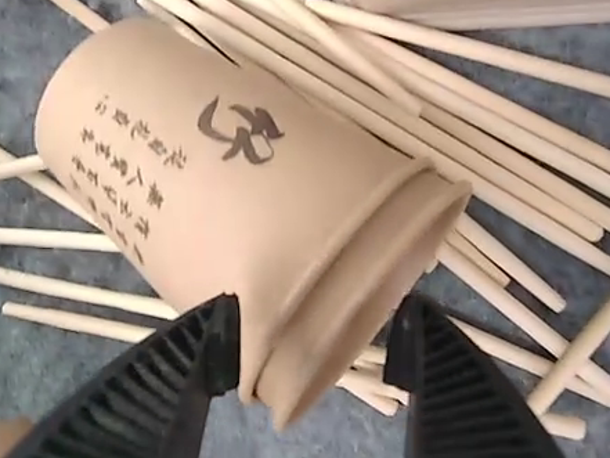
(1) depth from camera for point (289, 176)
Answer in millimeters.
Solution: 135 mm
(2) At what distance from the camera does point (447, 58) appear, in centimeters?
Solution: 19.3 cm
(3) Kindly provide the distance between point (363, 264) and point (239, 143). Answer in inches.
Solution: 1.6 in
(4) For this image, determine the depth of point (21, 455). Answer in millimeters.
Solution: 84 mm
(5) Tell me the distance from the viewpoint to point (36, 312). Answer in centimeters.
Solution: 22.1 cm
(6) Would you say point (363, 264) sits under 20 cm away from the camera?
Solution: yep
